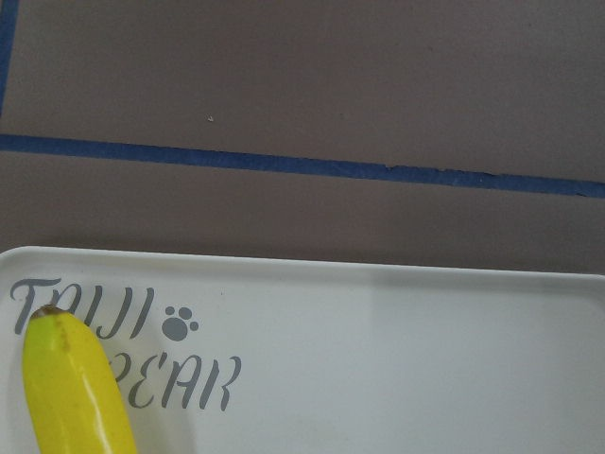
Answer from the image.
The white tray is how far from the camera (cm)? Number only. 24.5
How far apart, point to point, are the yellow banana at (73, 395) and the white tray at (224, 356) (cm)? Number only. 7.5
